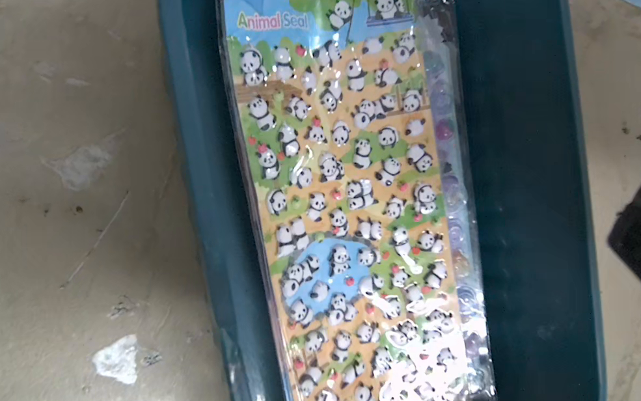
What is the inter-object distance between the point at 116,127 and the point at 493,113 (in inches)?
6.68

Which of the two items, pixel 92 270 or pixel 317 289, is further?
pixel 317 289

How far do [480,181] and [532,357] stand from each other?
0.085 metres

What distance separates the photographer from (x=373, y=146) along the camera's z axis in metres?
0.202

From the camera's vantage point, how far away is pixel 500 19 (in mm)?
204

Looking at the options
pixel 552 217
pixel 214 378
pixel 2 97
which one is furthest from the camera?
pixel 552 217

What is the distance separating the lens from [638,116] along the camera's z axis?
0.334 m

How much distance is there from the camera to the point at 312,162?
0.188m

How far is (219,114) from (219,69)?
16 mm

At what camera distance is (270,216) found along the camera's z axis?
17.4 centimetres

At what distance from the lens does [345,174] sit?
196mm

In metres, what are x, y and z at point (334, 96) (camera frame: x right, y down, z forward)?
(0.005, -0.043, 0.193)

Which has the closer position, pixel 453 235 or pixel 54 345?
pixel 54 345

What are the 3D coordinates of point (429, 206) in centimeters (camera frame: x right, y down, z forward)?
(5.0, 0.3, 20.9)

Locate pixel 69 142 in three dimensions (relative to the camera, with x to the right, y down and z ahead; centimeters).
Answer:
(-9.1, -2.0, 15.4)

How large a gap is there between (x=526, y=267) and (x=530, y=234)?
0.052ft

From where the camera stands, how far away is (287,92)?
0.180m

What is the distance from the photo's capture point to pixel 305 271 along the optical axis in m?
0.182

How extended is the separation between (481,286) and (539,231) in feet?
0.124

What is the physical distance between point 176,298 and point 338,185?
0.268ft

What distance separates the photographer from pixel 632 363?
332mm

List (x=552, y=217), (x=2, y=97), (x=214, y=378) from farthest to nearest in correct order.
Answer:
(x=552, y=217) → (x=214, y=378) → (x=2, y=97)

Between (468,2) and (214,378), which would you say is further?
(468,2)
